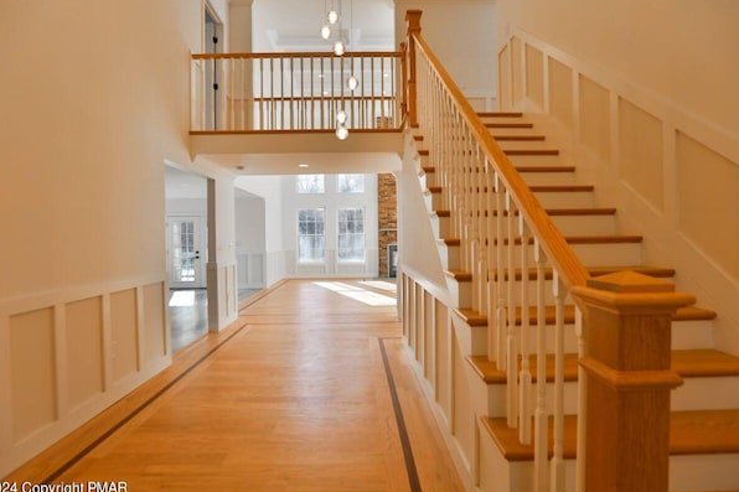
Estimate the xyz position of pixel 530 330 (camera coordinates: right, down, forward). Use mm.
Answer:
(730, 384, 1990)

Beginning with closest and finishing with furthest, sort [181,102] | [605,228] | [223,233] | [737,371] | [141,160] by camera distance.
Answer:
[737,371]
[605,228]
[141,160]
[181,102]
[223,233]

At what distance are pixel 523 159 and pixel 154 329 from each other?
356cm

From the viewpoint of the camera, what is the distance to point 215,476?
2301 mm

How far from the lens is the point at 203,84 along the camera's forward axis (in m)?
5.38

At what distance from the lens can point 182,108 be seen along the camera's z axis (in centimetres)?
477

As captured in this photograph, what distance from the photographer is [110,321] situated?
3294 mm

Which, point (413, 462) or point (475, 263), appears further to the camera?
point (413, 462)

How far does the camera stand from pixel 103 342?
3.18 meters

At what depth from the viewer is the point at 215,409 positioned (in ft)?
10.5

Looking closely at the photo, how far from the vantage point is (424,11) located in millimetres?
7307

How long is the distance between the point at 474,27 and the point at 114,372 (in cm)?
709

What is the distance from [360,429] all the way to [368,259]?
10.5 meters

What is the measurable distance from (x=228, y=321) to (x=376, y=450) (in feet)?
14.0

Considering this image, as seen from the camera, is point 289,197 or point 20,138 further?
point 289,197

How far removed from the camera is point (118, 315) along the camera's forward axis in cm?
343

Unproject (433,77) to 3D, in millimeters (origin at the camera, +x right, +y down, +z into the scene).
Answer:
(452, -1194, 3102)

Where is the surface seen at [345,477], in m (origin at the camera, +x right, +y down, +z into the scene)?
(-0.13, 1.22, 2.30)

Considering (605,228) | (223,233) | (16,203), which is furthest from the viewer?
(223,233)

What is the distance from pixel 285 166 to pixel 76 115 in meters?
3.51

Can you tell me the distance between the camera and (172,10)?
4.51 metres

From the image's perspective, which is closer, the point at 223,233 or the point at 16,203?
the point at 16,203

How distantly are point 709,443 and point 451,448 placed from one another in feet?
4.12
